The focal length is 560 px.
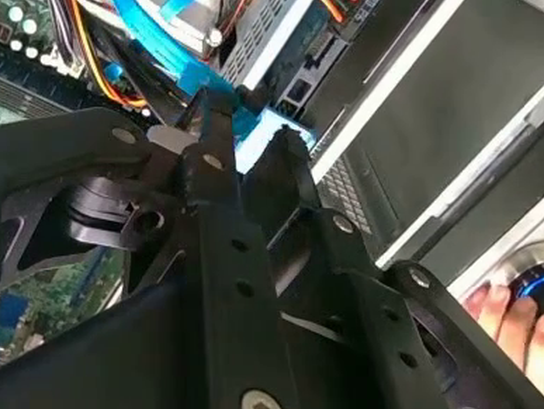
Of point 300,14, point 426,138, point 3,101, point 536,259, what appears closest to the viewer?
point 300,14

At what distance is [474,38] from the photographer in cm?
26.3

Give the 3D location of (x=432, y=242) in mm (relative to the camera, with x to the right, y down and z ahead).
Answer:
(58, 14, 212)

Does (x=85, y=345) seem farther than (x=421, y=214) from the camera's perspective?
No

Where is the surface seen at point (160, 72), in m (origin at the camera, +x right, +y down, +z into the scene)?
(-0.056, -0.066, 0.273)

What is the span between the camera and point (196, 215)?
9.5 cm

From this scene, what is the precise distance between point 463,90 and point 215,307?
0.697 feet

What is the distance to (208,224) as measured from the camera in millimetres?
92

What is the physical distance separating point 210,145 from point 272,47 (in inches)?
3.02

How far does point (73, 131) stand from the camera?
98 millimetres

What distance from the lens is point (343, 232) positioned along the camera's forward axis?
122mm

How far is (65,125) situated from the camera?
0.322 ft

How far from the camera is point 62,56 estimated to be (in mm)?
271

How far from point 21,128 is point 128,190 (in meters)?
0.022

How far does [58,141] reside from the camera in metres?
0.093

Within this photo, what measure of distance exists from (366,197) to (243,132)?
4.41 inches

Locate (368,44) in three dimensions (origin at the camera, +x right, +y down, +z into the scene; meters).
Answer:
(0.032, -0.053, 0.185)

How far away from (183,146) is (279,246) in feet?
0.104

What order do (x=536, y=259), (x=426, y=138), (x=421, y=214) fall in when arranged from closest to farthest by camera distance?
(x=421, y=214)
(x=426, y=138)
(x=536, y=259)

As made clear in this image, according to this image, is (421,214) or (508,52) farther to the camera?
(508,52)

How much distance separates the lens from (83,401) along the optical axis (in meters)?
0.062

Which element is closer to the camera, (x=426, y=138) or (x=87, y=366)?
(x=87, y=366)

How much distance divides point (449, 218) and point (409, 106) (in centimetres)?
10.1
